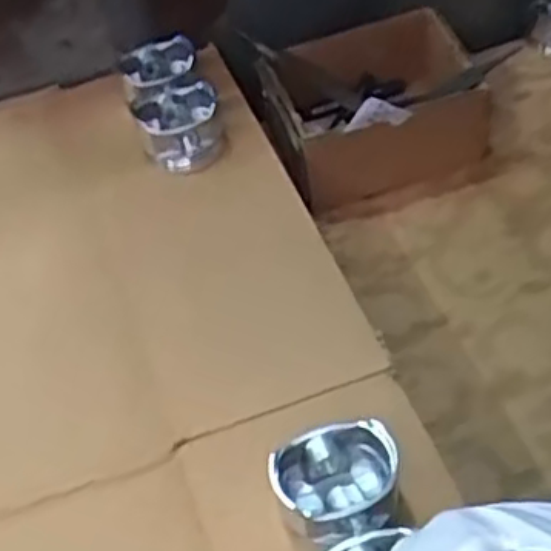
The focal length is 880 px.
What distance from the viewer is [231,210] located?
748 millimetres

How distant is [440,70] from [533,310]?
0.994ft

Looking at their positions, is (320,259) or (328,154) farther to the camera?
(328,154)

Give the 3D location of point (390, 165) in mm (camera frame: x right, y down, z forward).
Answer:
(111, -106, 861)

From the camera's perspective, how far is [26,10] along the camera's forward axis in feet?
2.671

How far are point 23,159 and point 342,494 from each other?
1.504 ft

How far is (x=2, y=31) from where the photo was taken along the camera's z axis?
2.681 feet

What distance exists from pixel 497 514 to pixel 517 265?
61.7 centimetres

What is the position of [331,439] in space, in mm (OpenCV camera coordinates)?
(35, 102, 540)

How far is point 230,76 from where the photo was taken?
86.4 centimetres

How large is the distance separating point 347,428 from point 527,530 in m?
0.319

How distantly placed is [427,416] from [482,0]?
1.819 feet

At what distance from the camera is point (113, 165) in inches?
32.02

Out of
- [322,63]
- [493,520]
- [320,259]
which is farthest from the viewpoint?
[322,63]

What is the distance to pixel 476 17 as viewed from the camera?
0.973m

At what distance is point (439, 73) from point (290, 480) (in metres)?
0.555

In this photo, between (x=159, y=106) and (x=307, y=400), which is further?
(x=159, y=106)

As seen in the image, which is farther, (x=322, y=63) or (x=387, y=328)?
(x=322, y=63)

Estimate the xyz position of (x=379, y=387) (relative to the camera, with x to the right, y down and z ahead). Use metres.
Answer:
(0.073, 0.078, 0.613)

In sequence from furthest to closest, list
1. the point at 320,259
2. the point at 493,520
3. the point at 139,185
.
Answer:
the point at 139,185 → the point at 320,259 → the point at 493,520

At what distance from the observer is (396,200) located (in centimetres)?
88.4

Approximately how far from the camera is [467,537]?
0.725 ft

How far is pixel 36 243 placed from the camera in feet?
2.505
